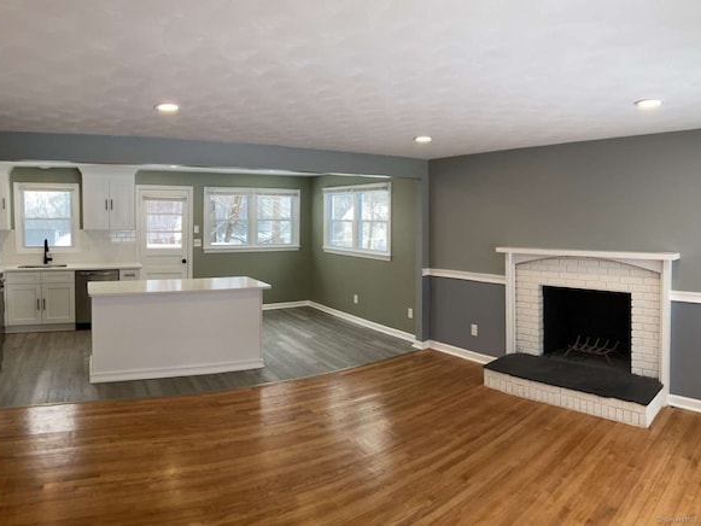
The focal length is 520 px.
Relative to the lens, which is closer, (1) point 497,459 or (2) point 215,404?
(1) point 497,459

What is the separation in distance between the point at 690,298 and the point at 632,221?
743 mm

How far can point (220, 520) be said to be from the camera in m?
2.61

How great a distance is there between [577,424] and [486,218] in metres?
2.25

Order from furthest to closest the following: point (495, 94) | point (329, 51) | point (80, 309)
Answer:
point (80, 309)
point (495, 94)
point (329, 51)

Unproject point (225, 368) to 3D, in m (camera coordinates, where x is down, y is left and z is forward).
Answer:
(1.05, 1.24, 5.12)

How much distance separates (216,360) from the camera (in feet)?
16.7

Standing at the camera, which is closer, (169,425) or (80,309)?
(169,425)

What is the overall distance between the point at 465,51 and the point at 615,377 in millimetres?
3316

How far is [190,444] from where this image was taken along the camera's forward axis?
350 cm

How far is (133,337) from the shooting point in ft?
15.7

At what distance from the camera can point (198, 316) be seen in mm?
4993

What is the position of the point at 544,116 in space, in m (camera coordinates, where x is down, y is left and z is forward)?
(-0.98, -1.29, 3.42)

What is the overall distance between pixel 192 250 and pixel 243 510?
571 cm

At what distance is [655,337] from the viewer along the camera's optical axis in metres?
4.18

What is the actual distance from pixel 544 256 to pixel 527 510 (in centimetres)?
263

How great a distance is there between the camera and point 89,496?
9.29 feet

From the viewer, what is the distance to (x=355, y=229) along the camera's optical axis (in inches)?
294

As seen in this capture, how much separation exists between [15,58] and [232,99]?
1.06 m

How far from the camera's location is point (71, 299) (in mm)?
6855

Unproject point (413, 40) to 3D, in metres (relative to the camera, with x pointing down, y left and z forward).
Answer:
(-0.86, -0.24, 2.00)

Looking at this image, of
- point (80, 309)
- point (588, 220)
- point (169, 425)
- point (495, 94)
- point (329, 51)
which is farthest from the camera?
point (80, 309)
